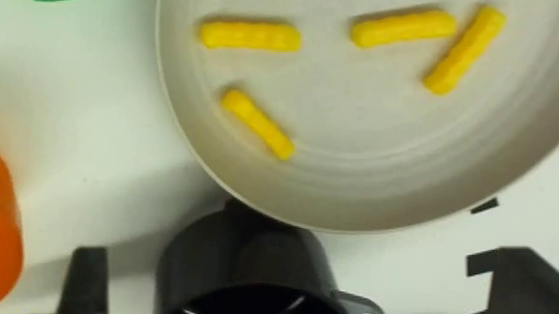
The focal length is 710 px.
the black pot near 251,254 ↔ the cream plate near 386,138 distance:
11 centimetres
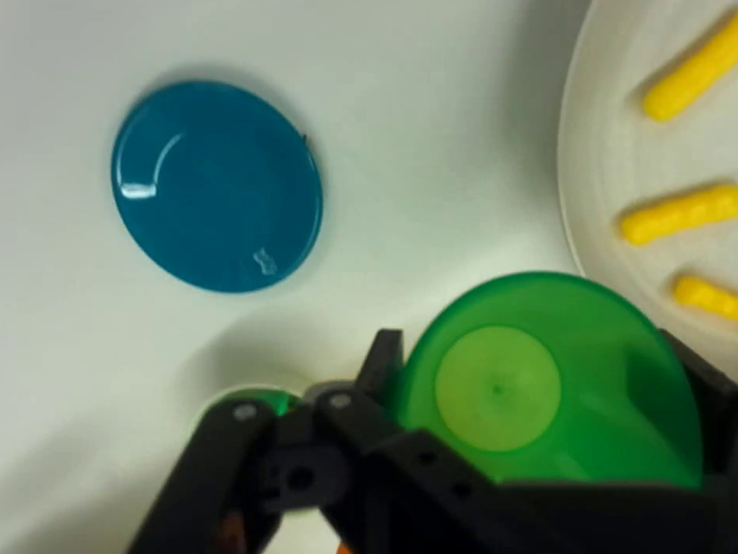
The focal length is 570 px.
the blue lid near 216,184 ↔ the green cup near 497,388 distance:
17 centimetres
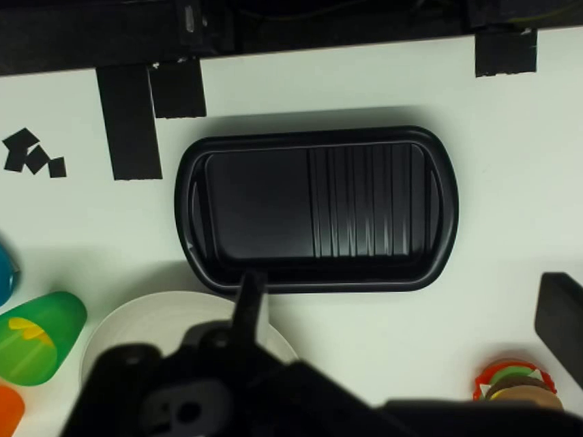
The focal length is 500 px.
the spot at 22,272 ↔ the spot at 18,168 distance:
11 centimetres
